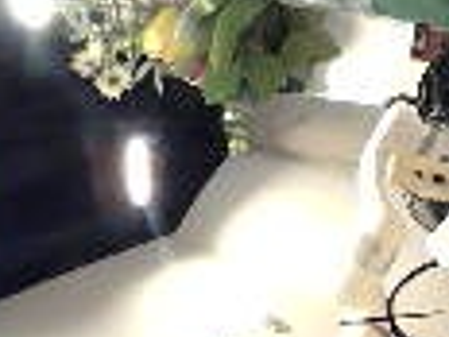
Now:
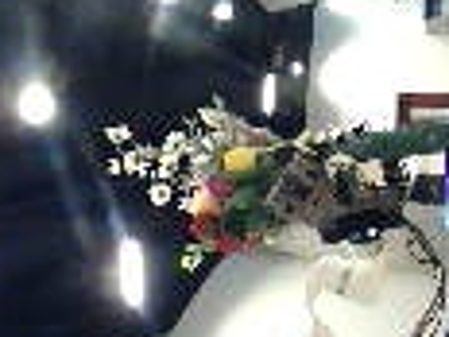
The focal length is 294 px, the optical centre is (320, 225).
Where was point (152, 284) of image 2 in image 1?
[158, 182]
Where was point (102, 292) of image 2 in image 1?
[104, 195]
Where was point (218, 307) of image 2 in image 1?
[220, 212]
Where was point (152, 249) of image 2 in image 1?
[158, 148]
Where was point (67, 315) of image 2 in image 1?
[71, 221]
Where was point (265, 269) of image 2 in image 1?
[268, 170]
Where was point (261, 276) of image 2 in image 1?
[264, 178]
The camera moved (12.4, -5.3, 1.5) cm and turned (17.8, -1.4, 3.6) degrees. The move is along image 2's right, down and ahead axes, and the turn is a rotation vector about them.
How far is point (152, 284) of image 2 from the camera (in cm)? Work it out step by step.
Match in image 1: (158, 182)
Lens distortion: too large to triangulate
Estimated depth ≈ 290.6 cm
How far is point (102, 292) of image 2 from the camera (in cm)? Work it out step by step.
Match in image 1: (104, 195)
Lens distortion: too large to triangulate
Estimated depth ≈ 236.6 cm
